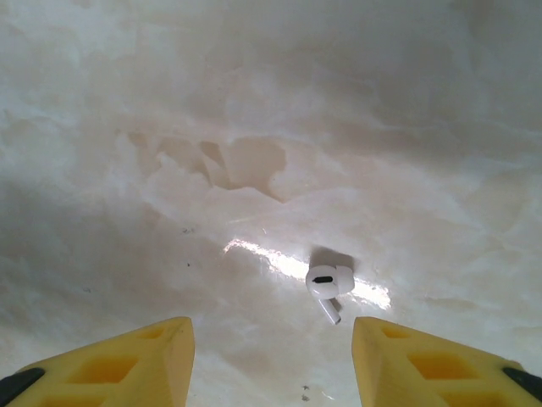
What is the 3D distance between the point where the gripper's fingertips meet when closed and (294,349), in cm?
9.7

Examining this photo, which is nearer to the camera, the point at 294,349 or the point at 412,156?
the point at 412,156

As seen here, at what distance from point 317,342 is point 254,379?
0.05m

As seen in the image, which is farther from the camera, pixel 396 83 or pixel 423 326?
pixel 423 326

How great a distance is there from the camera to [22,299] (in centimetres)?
21.2

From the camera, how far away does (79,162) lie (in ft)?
0.55

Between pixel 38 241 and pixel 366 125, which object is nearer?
pixel 366 125

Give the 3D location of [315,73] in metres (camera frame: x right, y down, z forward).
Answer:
(0.017, -0.053, 0.131)

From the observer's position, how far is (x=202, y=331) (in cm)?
18.9

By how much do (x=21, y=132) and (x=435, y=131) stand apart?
19.7 cm

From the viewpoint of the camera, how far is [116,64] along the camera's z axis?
14.7 cm

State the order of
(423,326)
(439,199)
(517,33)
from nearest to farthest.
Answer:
1. (517,33)
2. (439,199)
3. (423,326)

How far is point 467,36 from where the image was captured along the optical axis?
116mm

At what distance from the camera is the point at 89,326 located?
0.21 meters

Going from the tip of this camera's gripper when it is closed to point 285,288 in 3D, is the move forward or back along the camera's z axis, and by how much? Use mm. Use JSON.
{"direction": "forward", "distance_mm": 75}

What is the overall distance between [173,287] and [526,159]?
173mm

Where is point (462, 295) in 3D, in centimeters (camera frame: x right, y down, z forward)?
(8.7, 4.0, 15.0)

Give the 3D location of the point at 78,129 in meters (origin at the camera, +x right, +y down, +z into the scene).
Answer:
(-0.094, -0.038, 0.162)

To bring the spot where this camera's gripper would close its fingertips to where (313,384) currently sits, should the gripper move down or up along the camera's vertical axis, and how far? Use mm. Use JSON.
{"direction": "down", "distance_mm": 64}

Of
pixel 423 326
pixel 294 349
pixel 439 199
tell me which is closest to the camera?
pixel 439 199

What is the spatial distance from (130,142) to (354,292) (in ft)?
0.42

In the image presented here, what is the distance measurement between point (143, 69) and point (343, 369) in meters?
0.18

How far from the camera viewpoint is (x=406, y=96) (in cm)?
12.7

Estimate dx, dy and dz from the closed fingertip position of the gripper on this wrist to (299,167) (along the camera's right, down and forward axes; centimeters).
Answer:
(1.2, -5.3, 5.2)

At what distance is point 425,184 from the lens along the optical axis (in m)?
0.14

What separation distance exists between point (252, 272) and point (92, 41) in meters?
0.13

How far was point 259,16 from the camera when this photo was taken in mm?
128
